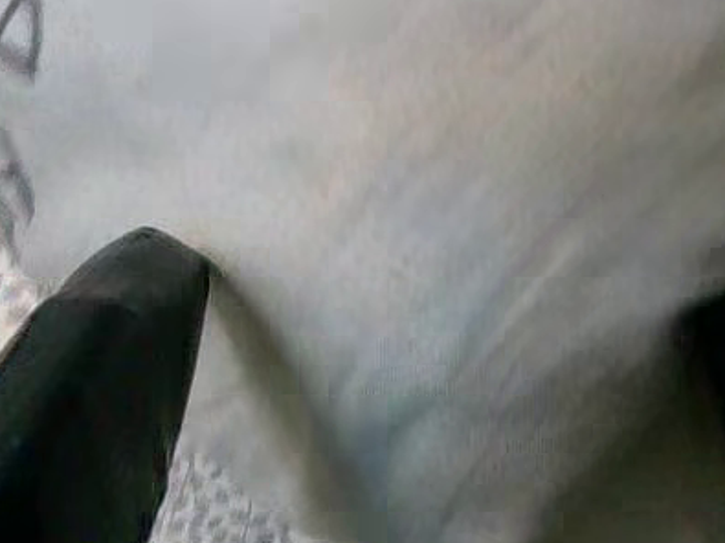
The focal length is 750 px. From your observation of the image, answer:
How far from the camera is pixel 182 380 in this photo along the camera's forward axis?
8.2cm

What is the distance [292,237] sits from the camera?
0.287 feet

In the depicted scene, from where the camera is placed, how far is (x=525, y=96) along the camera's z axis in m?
0.069

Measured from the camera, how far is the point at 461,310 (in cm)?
7.4

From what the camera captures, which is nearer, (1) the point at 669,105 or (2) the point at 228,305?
(1) the point at 669,105

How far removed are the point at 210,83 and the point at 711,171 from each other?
0.061 meters

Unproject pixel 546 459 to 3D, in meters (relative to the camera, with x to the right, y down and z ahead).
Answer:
(0.019, 0.020, 0.079)

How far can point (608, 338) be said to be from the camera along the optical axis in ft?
0.233

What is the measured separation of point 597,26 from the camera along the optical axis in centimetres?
6.7

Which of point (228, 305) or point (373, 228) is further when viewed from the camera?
point (228, 305)

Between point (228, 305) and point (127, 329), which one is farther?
point (228, 305)

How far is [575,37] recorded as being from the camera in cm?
6.8

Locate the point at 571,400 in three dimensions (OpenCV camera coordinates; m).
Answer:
(0.021, 0.013, 0.074)

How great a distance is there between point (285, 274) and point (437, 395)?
0.077 feet

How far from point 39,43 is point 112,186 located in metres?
0.031

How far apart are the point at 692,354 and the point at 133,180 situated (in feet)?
0.262

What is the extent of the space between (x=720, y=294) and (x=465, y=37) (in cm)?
3.8

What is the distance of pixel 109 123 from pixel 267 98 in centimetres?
3.7

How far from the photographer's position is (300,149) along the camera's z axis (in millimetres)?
85

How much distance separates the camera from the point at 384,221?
7.7 cm

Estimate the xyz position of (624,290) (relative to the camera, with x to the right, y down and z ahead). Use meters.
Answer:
(0.024, 0.002, 0.069)
